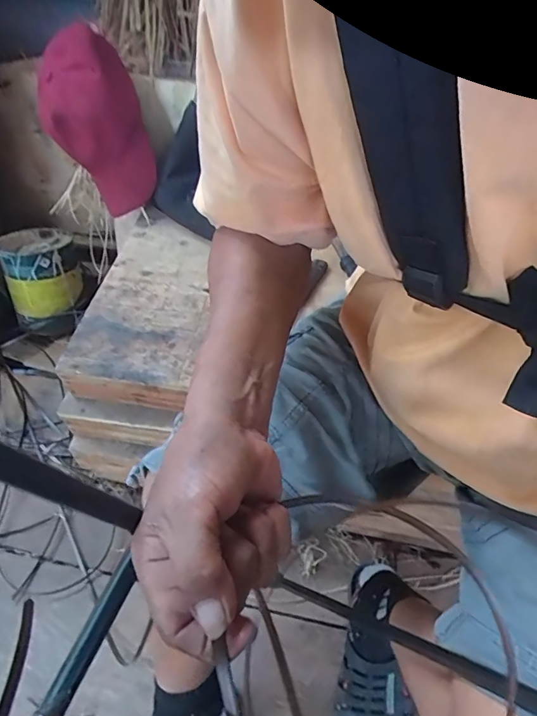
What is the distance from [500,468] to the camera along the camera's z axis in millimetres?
341

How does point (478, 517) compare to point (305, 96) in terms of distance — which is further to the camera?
point (478, 517)

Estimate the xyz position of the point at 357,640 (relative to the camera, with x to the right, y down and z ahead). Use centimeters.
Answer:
(11.6, 36.9, 59.7)

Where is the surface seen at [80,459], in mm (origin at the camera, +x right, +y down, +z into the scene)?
(-281, 152, 683)

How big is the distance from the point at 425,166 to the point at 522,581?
1.042ft

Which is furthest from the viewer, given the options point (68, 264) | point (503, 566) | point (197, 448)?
point (68, 264)

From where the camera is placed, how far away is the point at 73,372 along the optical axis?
59.4cm

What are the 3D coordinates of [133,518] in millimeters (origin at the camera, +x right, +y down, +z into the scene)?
(-68, 81, 231)

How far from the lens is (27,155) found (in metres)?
1.116

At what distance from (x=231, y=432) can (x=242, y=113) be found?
17.7cm

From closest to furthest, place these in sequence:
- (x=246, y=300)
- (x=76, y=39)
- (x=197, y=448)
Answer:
(x=197, y=448) → (x=246, y=300) → (x=76, y=39)

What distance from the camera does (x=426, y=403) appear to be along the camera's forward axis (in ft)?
1.146

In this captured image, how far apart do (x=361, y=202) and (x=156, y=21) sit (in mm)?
734

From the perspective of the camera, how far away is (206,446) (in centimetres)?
23.0

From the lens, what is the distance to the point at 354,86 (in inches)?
8.80

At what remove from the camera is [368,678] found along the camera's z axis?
1.937ft

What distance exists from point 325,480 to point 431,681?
0.627 ft

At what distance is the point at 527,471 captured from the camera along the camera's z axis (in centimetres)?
32.8

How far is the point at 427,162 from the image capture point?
22.6cm

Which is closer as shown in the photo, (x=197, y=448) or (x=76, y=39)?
(x=197, y=448)

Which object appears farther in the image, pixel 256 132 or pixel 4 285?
pixel 4 285

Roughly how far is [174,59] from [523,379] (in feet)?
2.744

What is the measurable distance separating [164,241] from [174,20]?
37.5cm
